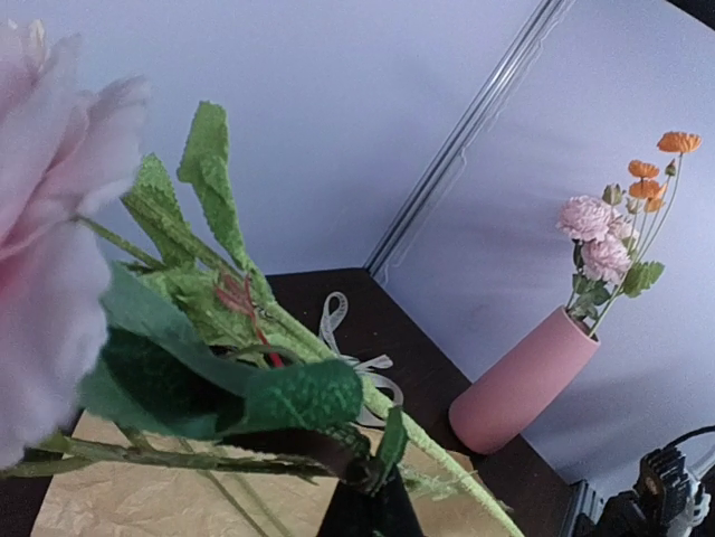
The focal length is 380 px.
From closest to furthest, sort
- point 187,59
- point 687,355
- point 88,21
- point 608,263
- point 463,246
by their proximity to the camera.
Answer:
1. point 88,21
2. point 187,59
3. point 608,263
4. point 687,355
5. point 463,246

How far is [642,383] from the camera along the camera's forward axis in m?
0.592

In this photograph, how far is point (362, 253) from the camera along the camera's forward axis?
2.880ft

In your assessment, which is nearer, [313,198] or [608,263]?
[608,263]

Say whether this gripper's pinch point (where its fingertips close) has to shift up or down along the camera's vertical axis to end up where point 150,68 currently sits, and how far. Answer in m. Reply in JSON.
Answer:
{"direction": "up", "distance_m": 0.273}

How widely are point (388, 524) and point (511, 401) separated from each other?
533 mm

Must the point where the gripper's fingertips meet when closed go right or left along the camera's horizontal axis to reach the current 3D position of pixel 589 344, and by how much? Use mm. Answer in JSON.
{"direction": "right", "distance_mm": 315}

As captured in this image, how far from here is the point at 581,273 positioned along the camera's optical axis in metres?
0.484

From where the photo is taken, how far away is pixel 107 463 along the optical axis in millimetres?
273

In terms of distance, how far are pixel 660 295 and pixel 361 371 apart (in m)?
0.579

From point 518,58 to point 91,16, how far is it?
30.34 inches

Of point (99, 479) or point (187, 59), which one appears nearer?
point (99, 479)

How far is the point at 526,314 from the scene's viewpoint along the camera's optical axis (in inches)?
29.04

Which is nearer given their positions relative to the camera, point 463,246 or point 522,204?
point 522,204

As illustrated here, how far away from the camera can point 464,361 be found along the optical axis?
2.728 feet

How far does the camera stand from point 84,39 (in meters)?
0.235

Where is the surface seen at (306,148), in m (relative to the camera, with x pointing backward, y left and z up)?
(-0.547, 0.093, 0.200)

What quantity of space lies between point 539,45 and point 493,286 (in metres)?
0.548

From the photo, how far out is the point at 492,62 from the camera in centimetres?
68.3

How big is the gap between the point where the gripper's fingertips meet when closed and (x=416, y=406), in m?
0.539

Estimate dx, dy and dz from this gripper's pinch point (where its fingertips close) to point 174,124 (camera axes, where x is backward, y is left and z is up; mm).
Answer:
(-281, 226, 233)

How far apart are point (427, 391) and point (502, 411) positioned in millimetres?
152

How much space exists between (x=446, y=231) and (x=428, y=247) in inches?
2.35

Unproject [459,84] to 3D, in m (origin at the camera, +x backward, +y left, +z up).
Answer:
(-0.673, -0.185, 0.391)

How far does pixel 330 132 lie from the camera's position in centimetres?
55.5

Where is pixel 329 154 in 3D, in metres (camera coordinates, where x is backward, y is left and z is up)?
(-0.587, 0.063, 0.202)

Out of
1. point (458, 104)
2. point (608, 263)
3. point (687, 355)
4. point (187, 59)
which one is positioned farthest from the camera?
point (458, 104)
